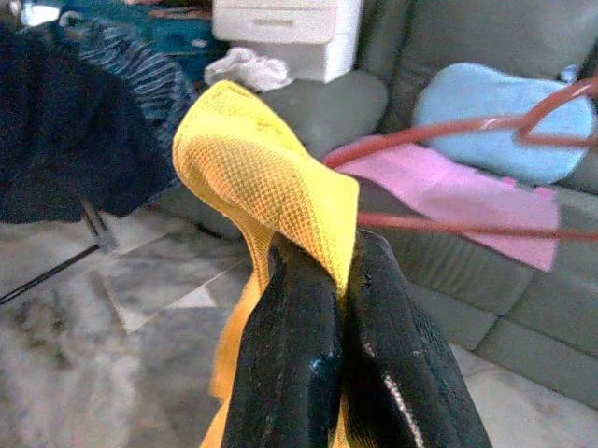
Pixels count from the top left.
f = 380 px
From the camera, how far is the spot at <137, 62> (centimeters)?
It's roughly 73.9 cm from the lens.
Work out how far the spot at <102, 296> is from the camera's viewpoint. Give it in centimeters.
Approximately 108.3 cm.
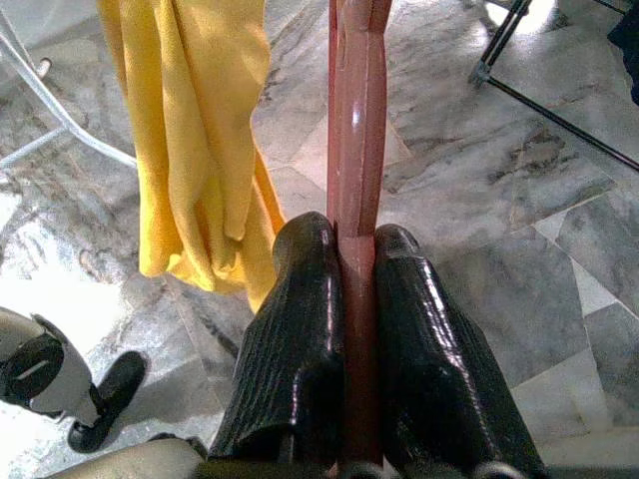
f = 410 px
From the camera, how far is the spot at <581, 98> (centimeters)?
It's roughly 121.7 cm from the lens.
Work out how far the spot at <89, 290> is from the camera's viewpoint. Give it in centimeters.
Approximately 85.6 cm.
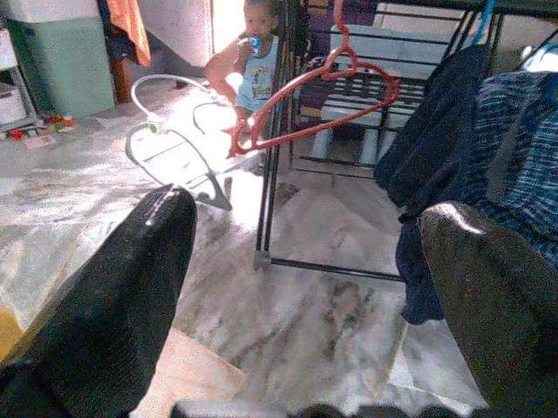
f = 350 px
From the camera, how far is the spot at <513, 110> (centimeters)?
It's roughly 42.6 cm from the lens.
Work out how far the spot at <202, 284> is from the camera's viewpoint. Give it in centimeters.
Approximately 107.2 cm.
